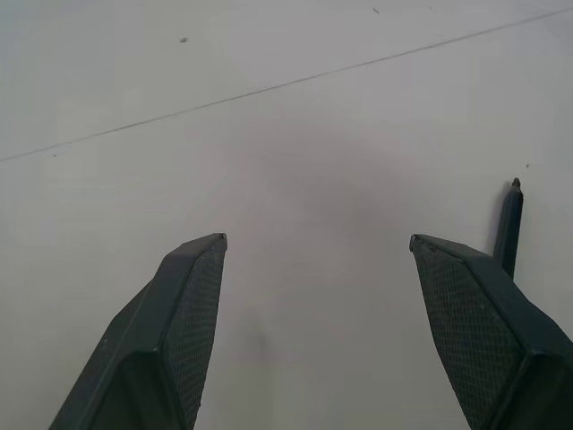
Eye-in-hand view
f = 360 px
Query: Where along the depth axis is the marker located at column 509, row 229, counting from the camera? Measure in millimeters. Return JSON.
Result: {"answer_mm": 165}
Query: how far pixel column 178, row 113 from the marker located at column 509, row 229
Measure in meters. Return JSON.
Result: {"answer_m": 0.192}
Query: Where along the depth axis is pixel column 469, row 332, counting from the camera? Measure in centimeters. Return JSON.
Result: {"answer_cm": 7.0}
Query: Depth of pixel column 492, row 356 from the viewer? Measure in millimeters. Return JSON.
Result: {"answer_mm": 63}
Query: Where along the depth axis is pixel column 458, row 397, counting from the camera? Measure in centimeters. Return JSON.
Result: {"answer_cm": 7.4}
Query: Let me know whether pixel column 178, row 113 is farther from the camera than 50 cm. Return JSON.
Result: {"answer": false}
